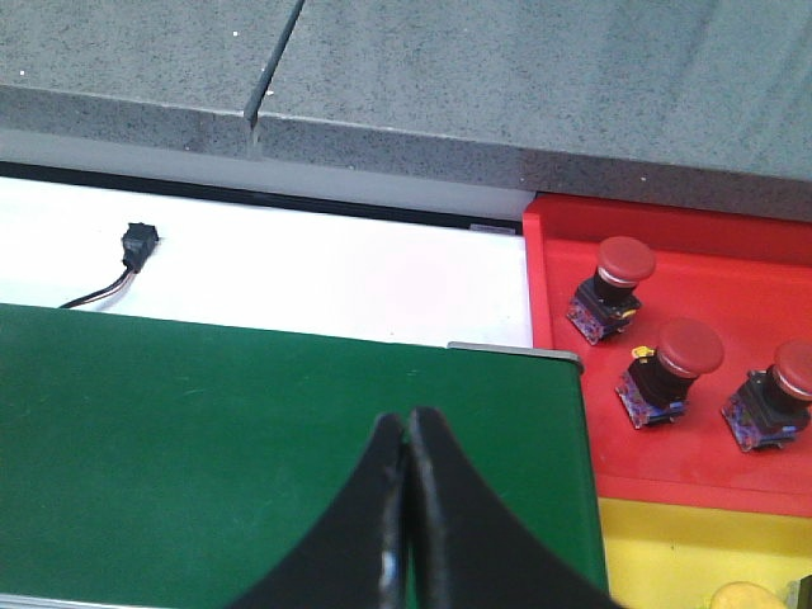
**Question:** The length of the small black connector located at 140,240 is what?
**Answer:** Tip to tip, the small black connector located at 140,240 measures about 3.7 centimetres.

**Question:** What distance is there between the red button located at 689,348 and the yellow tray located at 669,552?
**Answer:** From the red button located at 689,348 to the yellow tray located at 669,552 it is 11.7 centimetres.

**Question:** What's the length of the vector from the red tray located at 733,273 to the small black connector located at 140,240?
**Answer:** The real-world distance between the red tray located at 733,273 and the small black connector located at 140,240 is approximately 47.2 centimetres.

